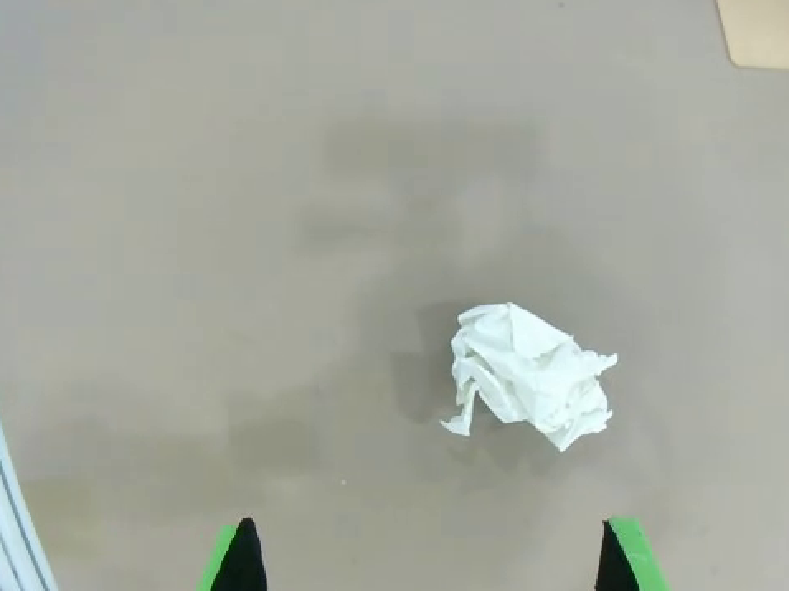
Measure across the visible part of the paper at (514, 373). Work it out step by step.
True span ~ 5.4 cm
Opposite edges: (453, 364), (599, 386)
Apparent span = sqrt((599 - 453)**2 + (386 - 364)**2) = 148 px
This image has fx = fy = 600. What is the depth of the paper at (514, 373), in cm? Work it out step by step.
Depth = focal length * true span / apparent span = 600 * 5.4 / 148 = 21.9 cm
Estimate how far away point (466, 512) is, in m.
0.24
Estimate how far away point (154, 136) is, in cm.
20.6
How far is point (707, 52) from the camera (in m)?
0.21
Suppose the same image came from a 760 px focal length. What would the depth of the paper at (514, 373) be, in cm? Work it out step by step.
Depth = focal length * true span / apparent span = 760 * 5.4 / 148 = 27.7 cm
